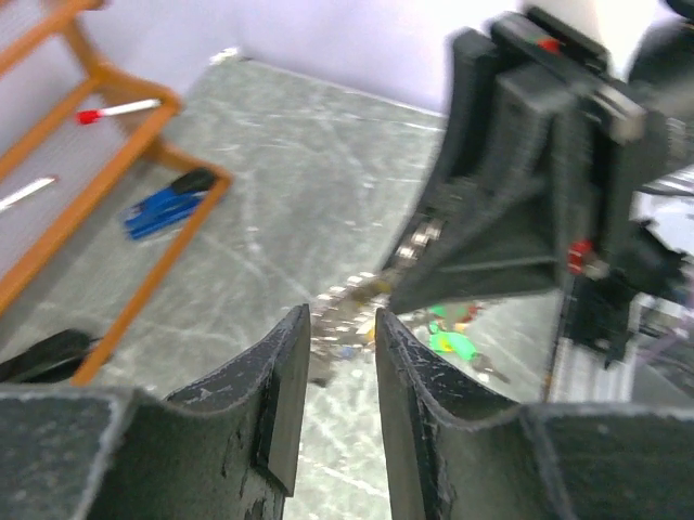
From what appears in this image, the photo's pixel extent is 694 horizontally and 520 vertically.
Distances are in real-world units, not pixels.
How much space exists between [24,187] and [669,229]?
764 mm

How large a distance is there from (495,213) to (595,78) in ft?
0.173

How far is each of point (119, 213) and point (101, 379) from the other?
0.258 meters

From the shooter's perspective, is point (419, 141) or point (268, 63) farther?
point (268, 63)

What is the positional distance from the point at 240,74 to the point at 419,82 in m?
0.342

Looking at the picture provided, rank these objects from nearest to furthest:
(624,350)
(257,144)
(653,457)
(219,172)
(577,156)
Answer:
(653,457) → (577,156) → (624,350) → (219,172) → (257,144)

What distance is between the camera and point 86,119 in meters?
0.532

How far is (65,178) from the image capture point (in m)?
0.545

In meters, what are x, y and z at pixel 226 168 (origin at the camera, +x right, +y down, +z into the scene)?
(-0.198, -0.156, 0.701)

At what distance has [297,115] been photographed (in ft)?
2.494

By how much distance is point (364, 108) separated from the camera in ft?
2.519

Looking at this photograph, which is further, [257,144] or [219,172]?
[257,144]

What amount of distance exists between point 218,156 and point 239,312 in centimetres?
28.9

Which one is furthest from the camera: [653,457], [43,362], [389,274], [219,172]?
[219,172]

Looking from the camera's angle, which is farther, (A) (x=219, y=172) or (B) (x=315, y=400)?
(A) (x=219, y=172)

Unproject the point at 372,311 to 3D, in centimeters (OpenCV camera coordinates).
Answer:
(1.3, 2.4, 21.3)

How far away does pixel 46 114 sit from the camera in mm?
543

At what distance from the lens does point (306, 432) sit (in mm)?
505

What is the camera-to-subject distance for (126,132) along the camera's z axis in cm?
56.2

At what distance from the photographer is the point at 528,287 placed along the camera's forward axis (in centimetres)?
19.3

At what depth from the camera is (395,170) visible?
69.9 cm

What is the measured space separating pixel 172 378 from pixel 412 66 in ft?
2.088

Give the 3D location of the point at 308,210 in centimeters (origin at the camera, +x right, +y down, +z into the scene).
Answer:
(-5.8, -8.1, 66.0)
